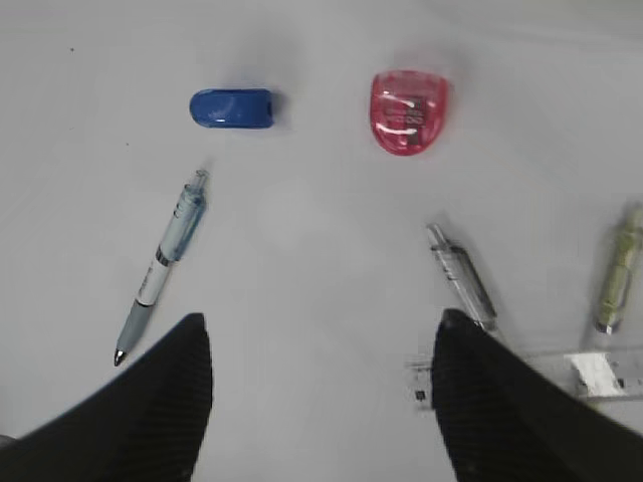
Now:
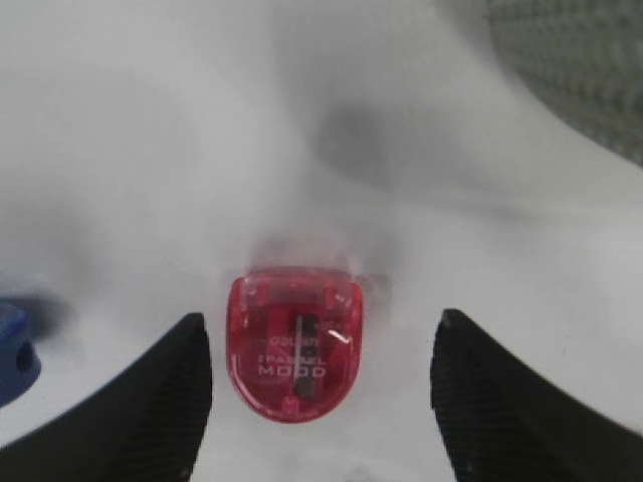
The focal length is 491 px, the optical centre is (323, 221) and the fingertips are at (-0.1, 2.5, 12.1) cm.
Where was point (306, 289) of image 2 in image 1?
[415, 78]
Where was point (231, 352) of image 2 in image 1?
[372, 112]
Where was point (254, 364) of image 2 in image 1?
[384, 118]
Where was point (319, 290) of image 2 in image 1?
[423, 79]
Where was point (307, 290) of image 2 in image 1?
[416, 79]
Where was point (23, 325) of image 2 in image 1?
[268, 93]
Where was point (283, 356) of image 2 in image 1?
[400, 116]
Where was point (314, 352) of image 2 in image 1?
[418, 115]
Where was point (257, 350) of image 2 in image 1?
[386, 110]
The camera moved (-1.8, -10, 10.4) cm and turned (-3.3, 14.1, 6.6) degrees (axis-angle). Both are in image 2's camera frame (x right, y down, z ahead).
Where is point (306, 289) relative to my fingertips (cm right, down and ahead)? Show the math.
Match in image 1: (415, 78)
Lens distortion: small
With the camera's turn undone = (415, 78) rotated by (3.3, -14.1, -6.6) degrees = (275, 46)
Shift in y = 46 − 289 = -243 px
Pixels from centre = 46 − 221 = -175 px
Depth = (focal length × move down − pixels from centre × move ahead) ÷ shift = (491 × (-10) − (-175) × 10.4) ÷ (-243) = (-4910 − (-1820)) ÷ (-243) = -3090 ÷ (-243) = 12.7 cm
Right of the camera = (x − centre x) × depth ÷ focal length = (306 − 323) × 12.7 ÷ 491 = -0.4 cm
Down from the camera = (y − centre y) × depth ÷ focal length = (289 − 221) × 12.7 ÷ 491 = 1.8 cm
Offset = (right, down, depth) − fingertips = (-0.4, 1.8, 12.7) − (-0.1, 2.5, 12.1) = (-0.3, -0.7, 0.6) cm
Would the fingertips close on that exact spot? maybe
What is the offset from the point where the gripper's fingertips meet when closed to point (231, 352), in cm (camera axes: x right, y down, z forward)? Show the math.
Match in image 1: (372, 112)
Lens distortion: small
With the camera's turn undone = (372, 112) rotated by (3.3, -14.1, -6.6) degrees = (236, 83)
Shift in y = 83 − 352 = -269 px
Pixels from centre = 83 − 221 = -138 px
Depth = (focal length × move down − pixels from centre × move ahead) ÷ shift = (491 × (-10) − (-138) × 10.4) ÷ (-269) = (-4910 − (-1435.2)) ÷ (-269) = -3474.8 ÷ (-269) = 12.9 cm
Right of the camera = (x − centre x) × depth ÷ focal length = (231 − 323) × 12.9 ÷ 491 = -2.4 cm
Down from the camera = (y − centre y) × depth ÷ focal length = (352 − 221) × 12.9 ÷ 491 = 3.4 cm
Offset = (right, down, depth) − fingertips = (-2.4, 3.4, 12.9) − (-0.1, 2.5, 12.1) = (-2.3, 0.9, 0.8) cm
Would the fingertips close on that exact spot? maybe
